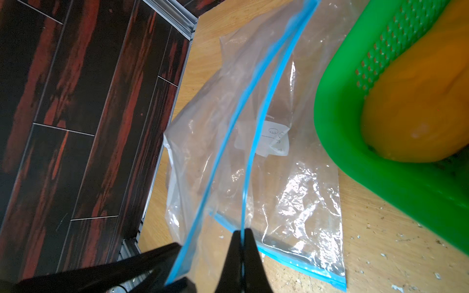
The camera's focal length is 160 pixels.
Question: Pushing it away from the image centre, which direction does the green basket at pixel (x=404, y=22) go: left or right?
Answer: right

Question: Splitting the image down the middle, would the right piece hold more or less of the biggest orange mango at pixel (x=416, y=107) than the left piece?
Answer: more

